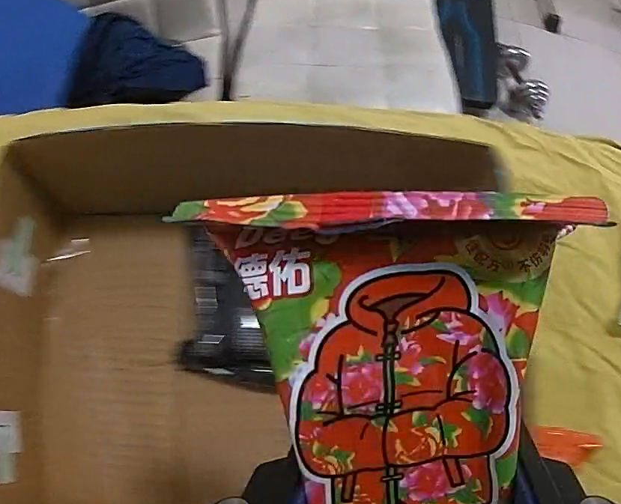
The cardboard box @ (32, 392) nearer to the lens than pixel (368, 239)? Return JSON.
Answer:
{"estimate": false}
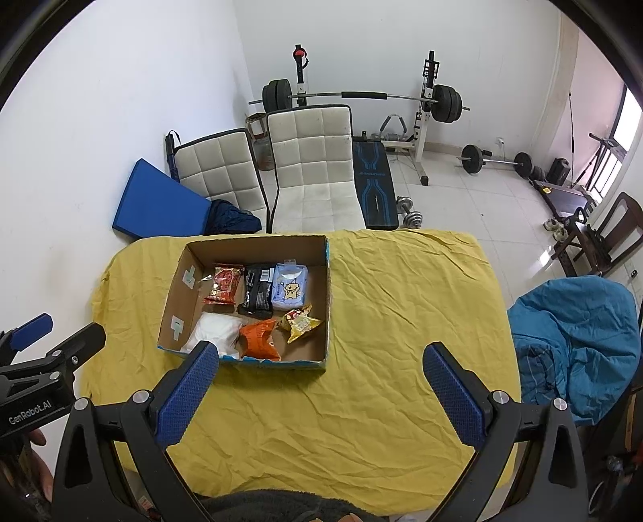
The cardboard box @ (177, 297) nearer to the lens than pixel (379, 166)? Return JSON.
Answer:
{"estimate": true}
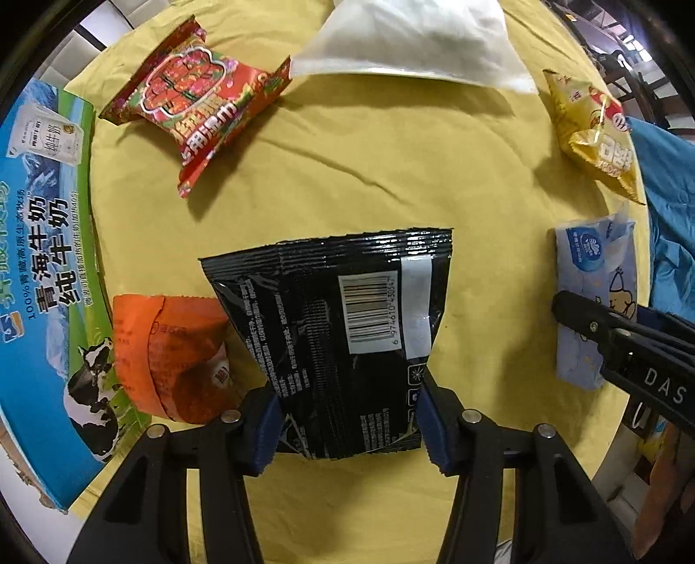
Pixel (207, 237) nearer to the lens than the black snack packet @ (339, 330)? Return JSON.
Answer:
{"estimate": false}
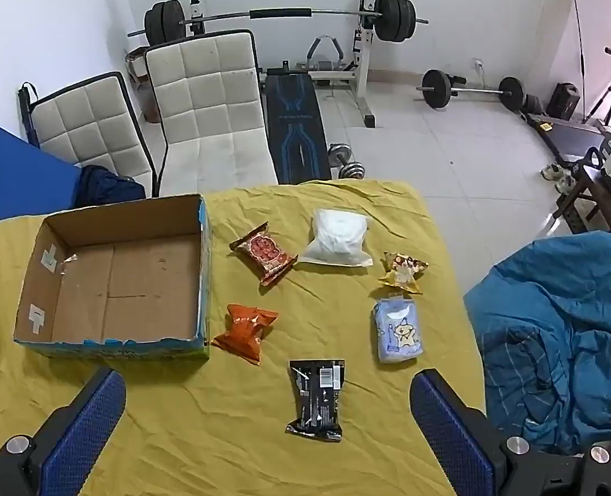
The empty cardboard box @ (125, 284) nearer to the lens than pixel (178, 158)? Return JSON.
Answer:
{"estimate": true}
